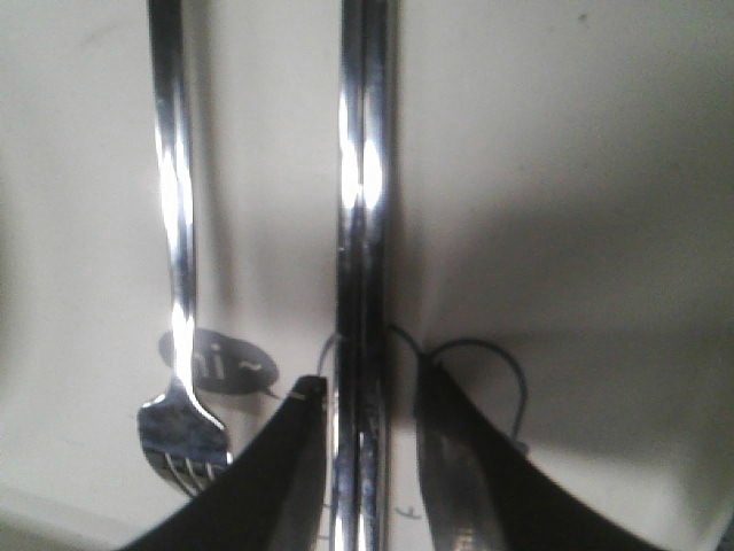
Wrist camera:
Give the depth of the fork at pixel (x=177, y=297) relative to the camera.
130 mm
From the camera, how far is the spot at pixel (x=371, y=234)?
117 mm
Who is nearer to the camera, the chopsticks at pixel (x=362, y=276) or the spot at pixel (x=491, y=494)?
the spot at pixel (x=491, y=494)
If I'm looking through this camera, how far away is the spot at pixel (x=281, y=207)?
121 mm
